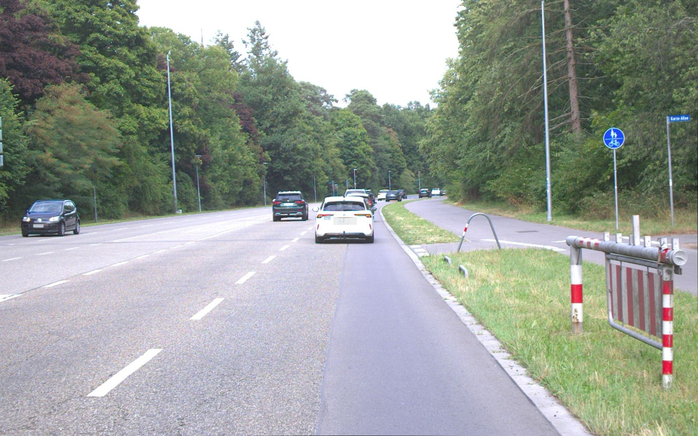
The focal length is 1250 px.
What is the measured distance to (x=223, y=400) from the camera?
9.41 meters

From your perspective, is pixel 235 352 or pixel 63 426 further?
pixel 235 352

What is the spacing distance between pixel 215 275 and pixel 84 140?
167ft

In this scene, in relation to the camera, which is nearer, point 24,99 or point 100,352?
point 100,352

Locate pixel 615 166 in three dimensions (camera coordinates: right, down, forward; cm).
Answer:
(974, -170, 4514)

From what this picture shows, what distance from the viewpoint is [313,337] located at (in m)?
13.7

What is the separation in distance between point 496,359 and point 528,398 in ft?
7.04

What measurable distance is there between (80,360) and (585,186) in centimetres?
3766

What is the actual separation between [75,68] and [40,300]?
194 ft

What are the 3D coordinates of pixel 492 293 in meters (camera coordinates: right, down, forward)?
(2.14, 1.17, 18.31)

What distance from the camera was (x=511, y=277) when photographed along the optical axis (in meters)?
21.3

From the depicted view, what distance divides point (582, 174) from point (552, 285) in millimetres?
26528

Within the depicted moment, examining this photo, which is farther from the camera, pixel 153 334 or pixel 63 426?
pixel 153 334

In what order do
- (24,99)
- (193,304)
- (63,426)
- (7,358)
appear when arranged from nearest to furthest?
(63,426) < (7,358) < (193,304) < (24,99)

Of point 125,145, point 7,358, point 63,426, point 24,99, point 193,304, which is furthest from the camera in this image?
point 125,145

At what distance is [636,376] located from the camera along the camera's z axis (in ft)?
33.5

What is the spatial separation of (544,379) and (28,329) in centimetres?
713

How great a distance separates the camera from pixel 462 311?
650 inches

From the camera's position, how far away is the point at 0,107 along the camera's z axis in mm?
65852

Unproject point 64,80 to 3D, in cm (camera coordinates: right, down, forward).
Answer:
(-1665, -784, 7352)

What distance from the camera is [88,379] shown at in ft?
34.9

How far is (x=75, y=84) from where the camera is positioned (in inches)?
2863

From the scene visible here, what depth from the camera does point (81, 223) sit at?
50.2 m
